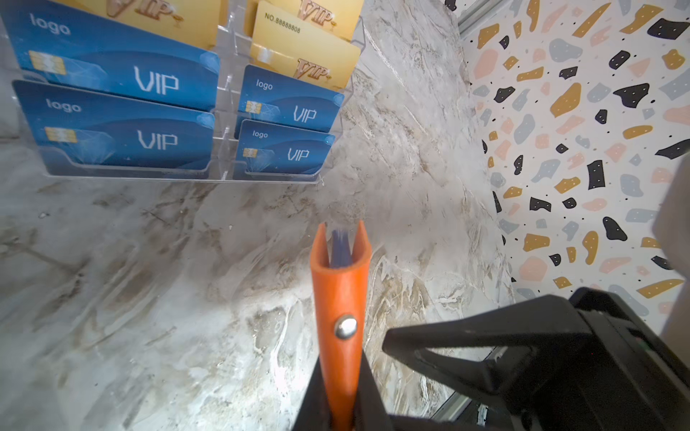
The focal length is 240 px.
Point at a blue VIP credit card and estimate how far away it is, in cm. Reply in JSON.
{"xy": [87, 51], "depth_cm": 12.3}
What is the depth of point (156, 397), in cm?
16.2
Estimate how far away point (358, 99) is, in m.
0.33
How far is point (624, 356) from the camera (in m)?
0.09
